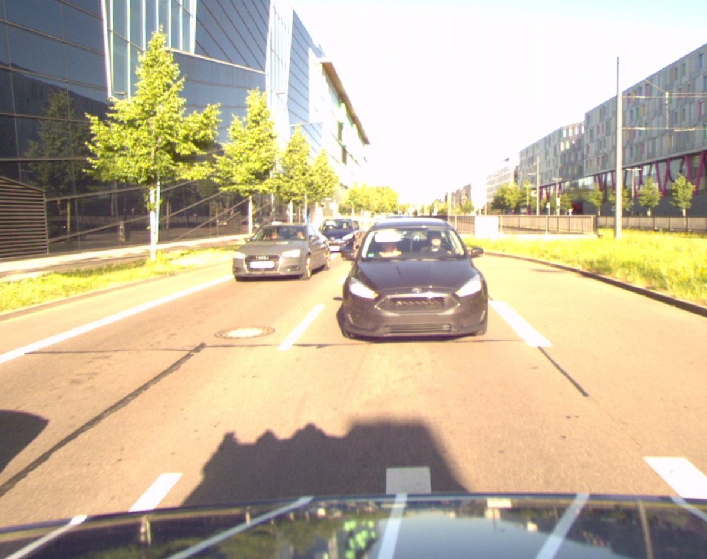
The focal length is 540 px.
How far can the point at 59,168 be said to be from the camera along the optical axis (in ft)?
62.4

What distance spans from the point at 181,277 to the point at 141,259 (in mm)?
4583

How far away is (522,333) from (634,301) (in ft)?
13.6

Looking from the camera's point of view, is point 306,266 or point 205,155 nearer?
point 306,266

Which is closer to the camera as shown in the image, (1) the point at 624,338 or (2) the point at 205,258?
(1) the point at 624,338

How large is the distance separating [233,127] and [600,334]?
881 inches

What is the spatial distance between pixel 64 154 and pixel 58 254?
3.44 m

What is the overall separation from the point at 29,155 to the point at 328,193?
29.2 m

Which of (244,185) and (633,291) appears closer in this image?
(633,291)

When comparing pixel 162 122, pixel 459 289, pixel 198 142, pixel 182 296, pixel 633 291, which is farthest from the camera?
pixel 198 142

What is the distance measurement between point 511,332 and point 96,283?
9.98 meters

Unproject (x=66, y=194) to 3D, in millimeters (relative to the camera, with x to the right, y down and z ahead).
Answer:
(-9896, -3061, 19548)

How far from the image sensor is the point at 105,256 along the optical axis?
2076cm

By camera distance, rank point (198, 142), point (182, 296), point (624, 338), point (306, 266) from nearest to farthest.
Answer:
1. point (624, 338)
2. point (182, 296)
3. point (306, 266)
4. point (198, 142)

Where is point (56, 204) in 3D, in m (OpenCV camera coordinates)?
(-9.87, -2.61, 18.91)

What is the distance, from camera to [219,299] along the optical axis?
11.3 metres

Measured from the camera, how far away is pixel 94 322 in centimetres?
929

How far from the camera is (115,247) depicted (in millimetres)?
22846

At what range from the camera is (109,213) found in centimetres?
2226

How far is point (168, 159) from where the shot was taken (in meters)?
16.5

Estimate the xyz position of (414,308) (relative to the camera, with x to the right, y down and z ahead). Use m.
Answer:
(0.69, 0.29, 5.86)

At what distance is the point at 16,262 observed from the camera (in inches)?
683

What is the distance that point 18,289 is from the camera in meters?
12.2
